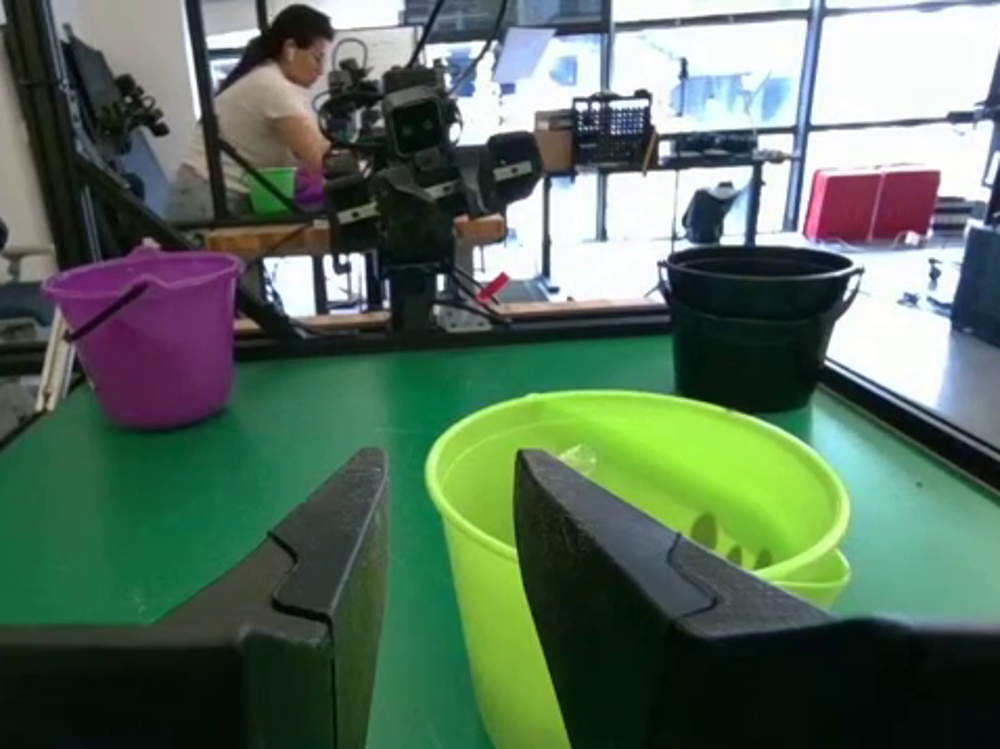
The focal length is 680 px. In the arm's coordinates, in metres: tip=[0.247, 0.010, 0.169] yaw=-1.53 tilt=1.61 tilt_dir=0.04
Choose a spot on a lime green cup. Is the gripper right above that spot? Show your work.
Lime green cup: pixel (710, 469)
Where the gripper would land: below the image
Offset right in the image ~ 0.121 m
Offset up in the image ~ 0.174 m
Image right, in the arm's axes = (cos(yaw), sin(yaw)) = (cos(-1.53), sin(-1.53)) = (0.041, -0.999)
Image up, in the arm's axes = (-sin(yaw), cos(yaw)) = (0.999, 0.041)
Move = offset right * image right + offset up * image up = 0.121 * (0.041, -0.999) + 0.174 * (0.999, 0.041) = (0.179, -0.114) m
New position = tip + move = (0.247, 0.010) + (0.179, -0.114) = (0.426, -0.104) m
Distance to move = sqrt(0.179**2 + (-0.114)**2) = 0.212 m
Lined up (within 0.02 m)? 0.212 >= 0.02, so no
